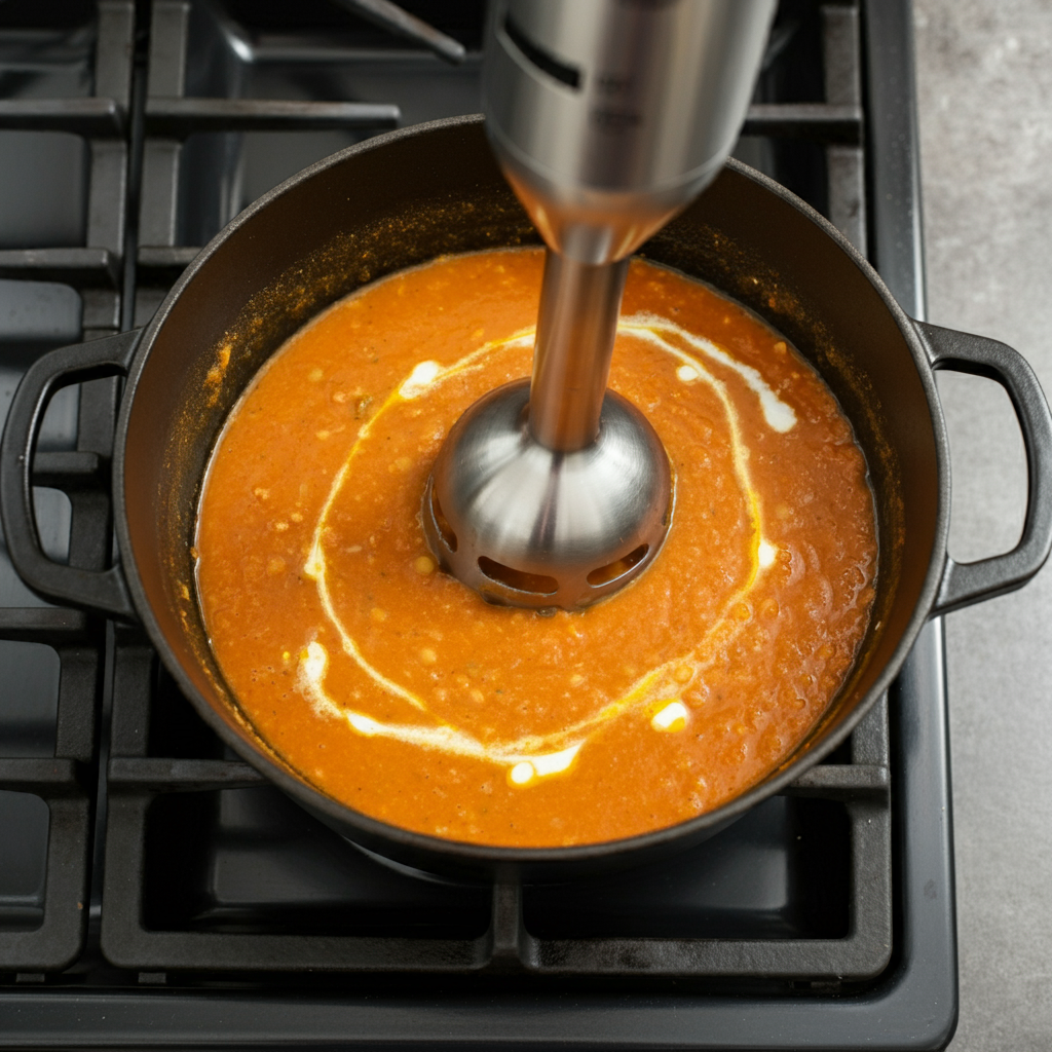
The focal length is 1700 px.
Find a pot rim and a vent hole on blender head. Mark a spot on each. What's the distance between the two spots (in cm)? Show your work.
Pot rim: at (523, 852), depth ≈ 46.1 cm
Vent hole on blender head: at (518, 577), depth ≈ 55.9 cm
Offset in the image plane ≈ 7.2 cm
Depth offset = 55.9 − 46.1 = 9.8 cm
Distance = √(offset in the image plane² + depth offset²) = √(7.2² + 9.8²) = 12.2 cm
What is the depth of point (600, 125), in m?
0.350
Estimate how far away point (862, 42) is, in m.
0.613
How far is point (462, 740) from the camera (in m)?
0.545
